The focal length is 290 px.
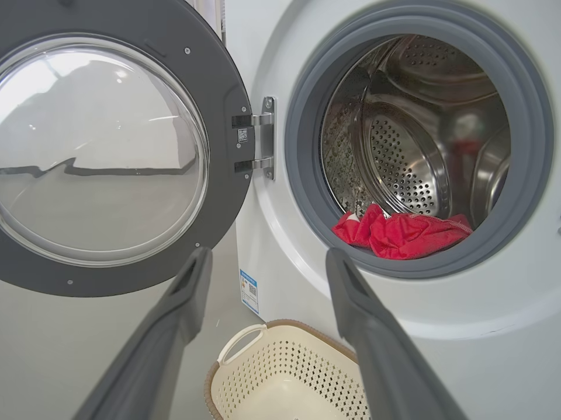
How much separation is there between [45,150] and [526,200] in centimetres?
54.1

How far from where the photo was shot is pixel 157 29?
14.40 inches

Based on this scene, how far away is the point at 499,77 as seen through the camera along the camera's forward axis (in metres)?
0.280

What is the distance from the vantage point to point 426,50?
2.086 feet

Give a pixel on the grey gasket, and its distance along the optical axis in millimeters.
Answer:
(304, 164), 514 millimeters

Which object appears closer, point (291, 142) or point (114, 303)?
point (291, 142)

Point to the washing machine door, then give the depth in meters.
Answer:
[85, 146], 0.360 meters

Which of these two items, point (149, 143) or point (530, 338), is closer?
point (530, 338)

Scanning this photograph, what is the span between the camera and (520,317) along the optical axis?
0.310 metres

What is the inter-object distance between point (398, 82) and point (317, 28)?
1.230ft

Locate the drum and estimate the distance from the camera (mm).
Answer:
(405,168), 748 mm

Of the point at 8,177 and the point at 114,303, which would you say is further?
the point at 114,303

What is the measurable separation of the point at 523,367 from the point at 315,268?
31.0 cm

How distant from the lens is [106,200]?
40.0 centimetres

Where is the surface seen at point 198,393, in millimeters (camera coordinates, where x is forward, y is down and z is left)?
(551, 381, 171)

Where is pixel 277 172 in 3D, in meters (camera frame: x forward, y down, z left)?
(0.538, -0.069, 0.009)

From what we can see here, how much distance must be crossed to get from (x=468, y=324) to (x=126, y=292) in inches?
20.28

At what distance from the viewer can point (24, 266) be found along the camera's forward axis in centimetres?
36.8

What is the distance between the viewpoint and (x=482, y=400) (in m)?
0.354

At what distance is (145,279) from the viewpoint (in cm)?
47.9
